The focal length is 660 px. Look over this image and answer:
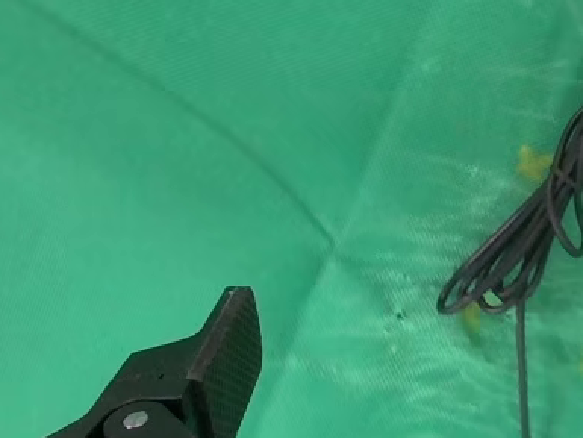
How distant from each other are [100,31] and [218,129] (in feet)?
0.156

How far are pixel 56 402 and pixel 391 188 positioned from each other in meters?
0.143

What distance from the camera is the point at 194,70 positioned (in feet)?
0.780

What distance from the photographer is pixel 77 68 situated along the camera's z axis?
0.779 ft

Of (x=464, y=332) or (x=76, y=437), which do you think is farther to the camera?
(x=464, y=332)

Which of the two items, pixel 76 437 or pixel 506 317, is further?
pixel 506 317

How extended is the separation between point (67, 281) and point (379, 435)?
12.8cm

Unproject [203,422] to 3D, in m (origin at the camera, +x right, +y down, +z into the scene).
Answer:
(-0.015, 0.035, 0.117)

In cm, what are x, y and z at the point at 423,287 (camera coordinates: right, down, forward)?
(5.0, 2.6, 24.8)

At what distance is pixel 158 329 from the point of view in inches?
9.84

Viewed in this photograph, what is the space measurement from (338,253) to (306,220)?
1.7cm

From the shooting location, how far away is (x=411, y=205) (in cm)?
24.4

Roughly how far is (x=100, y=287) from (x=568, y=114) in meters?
0.182

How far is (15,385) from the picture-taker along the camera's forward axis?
0.252 meters

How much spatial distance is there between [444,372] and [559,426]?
0.190 ft

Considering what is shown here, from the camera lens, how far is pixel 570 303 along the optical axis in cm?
24.9

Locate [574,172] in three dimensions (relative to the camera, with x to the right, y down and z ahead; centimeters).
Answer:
(10.2, -1.8, 22.7)

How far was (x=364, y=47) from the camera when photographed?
0.237 meters

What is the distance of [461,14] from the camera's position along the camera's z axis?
0.235m

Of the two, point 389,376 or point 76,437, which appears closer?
point 76,437

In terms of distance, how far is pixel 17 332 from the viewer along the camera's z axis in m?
0.249
